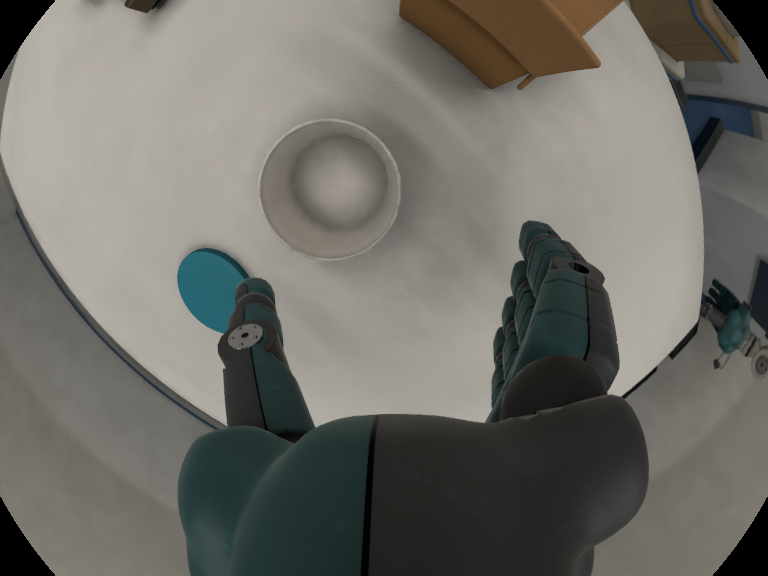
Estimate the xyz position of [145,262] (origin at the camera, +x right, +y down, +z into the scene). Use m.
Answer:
(-0.309, -0.033, 0.241)

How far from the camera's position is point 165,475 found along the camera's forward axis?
1.41 metres

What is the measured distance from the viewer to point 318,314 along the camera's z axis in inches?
10.79

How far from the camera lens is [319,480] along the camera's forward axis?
0.02 m

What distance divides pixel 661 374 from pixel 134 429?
540.9 centimetres

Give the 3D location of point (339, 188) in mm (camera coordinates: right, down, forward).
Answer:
(-37, -83, 206)

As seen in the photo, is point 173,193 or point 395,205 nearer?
point 395,205

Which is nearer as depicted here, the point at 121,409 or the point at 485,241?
the point at 485,241

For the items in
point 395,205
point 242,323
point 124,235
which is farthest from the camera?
point 124,235

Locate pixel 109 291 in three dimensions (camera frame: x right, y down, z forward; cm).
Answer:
(-45.6, 0.6, 26.6)

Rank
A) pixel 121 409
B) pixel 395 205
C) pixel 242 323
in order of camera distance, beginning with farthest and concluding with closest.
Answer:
pixel 121 409, pixel 395 205, pixel 242 323

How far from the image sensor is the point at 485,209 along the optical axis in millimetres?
214

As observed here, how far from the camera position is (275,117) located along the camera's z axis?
0.17 meters

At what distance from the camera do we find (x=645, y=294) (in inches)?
10.11

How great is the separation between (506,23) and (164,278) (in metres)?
0.39

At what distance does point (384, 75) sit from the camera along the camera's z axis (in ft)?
0.52

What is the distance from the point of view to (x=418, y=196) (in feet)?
0.69

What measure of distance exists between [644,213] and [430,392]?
14.70 inches

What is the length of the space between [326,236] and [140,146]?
25.0 cm

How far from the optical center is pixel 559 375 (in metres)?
0.04

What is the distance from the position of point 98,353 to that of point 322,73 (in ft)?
10.96

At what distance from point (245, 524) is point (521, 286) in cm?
15.9

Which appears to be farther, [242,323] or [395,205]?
[395,205]
